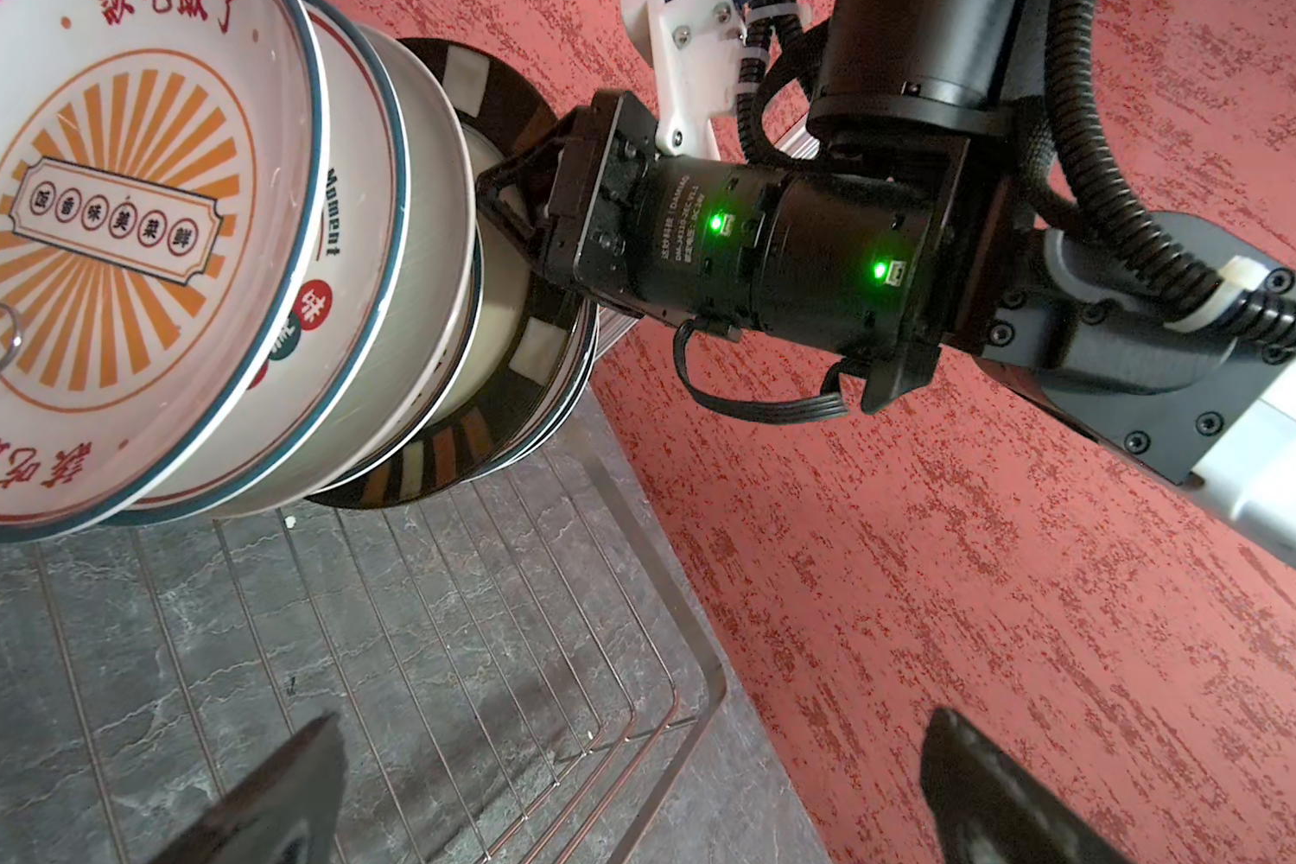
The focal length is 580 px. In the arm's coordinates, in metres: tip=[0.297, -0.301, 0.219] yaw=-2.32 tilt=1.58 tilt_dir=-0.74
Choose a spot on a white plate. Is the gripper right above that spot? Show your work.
White plate: pixel (79, 228)
Spot straight below the gripper: below the image
Gap right in the image ~ -0.168 m
Gap up in the image ~ 0.153 m
Image right, in the arm's axes = (cos(yaw), sin(yaw)) = (cos(-2.32), sin(-2.32)) = (-0.681, -0.732)
Image up, in the arm's axes = (-sin(yaw), cos(yaw)) = (0.732, -0.681)
Move = gap right * image right + gap up * image up = -0.168 * (-0.681, -0.732) + 0.153 * (0.732, -0.681) = (0.226, 0.019) m
New position = tip + move = (0.297, -0.301) + (0.226, 0.019) = (0.523, -0.282) m
Distance to move = sqrt(0.226**2 + 0.019**2) = 0.227 m
Lined up (within 0.02 m)? 0.227 >= 0.02, so no
